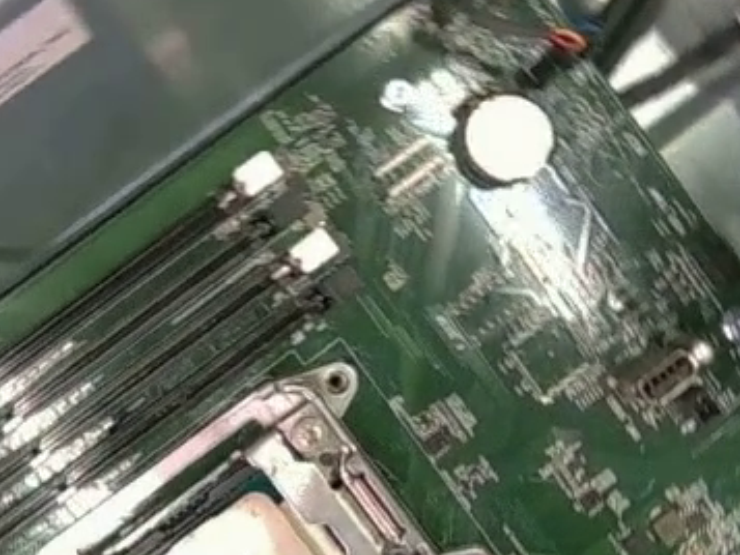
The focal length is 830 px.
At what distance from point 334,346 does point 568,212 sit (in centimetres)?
6.6

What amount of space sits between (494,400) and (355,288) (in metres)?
0.044

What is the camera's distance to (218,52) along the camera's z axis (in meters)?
0.133

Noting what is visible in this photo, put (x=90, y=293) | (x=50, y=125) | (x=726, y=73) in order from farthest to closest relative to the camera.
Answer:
1. (x=726, y=73)
2. (x=90, y=293)
3. (x=50, y=125)

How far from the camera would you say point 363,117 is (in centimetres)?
20.0

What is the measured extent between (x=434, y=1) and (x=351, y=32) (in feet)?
0.072

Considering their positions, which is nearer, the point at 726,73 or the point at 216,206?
the point at 216,206

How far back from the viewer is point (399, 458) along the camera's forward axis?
0.201 m

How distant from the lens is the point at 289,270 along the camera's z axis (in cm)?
19.1

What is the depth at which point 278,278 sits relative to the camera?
0.630 feet

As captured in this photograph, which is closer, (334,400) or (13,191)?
(13,191)

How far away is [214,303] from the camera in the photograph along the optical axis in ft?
0.625

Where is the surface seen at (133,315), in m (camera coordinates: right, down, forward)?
(-0.055, 0.009, 0.187)

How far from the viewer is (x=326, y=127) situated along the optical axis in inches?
7.81

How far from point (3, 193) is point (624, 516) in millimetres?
166

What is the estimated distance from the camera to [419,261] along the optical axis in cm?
20.2

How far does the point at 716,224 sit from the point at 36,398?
0.170m

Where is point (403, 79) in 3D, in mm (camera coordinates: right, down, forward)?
(7, -47, 201)

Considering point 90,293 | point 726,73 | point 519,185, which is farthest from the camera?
point 726,73

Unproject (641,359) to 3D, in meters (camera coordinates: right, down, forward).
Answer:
(0.066, 0.020, 0.212)

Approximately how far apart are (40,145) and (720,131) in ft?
0.606

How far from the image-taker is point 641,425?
0.696 ft

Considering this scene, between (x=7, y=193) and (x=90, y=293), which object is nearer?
(x=7, y=193)
